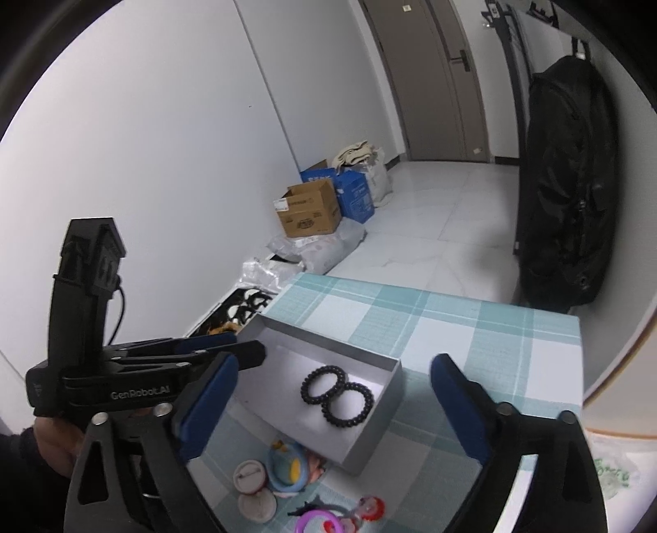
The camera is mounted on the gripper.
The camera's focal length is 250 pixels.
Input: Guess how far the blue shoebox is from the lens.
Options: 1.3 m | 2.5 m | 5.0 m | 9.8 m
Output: 1.3 m
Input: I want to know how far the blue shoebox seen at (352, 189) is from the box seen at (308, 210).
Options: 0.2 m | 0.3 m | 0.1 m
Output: 0.3 m
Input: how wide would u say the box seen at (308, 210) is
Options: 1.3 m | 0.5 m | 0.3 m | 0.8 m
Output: 0.3 m
